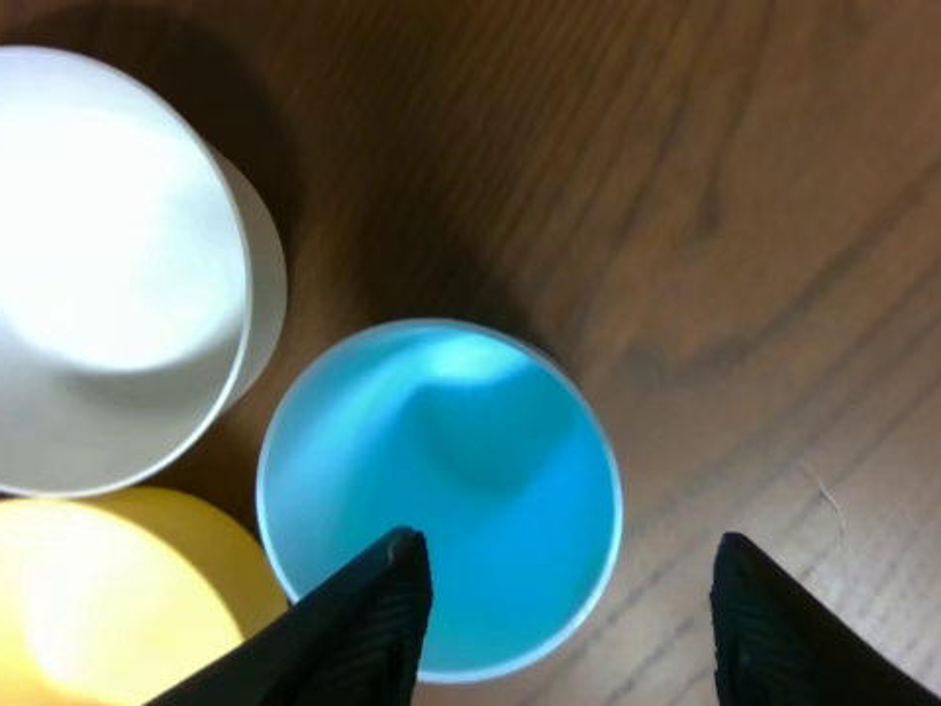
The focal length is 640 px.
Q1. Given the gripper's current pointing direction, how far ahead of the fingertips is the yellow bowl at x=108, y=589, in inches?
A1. 3.7 inches ahead.

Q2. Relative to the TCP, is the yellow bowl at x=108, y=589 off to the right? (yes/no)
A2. No.

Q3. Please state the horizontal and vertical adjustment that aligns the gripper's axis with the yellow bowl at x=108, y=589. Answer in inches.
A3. Move 6.4 inches to the left and 3.9 inches down.

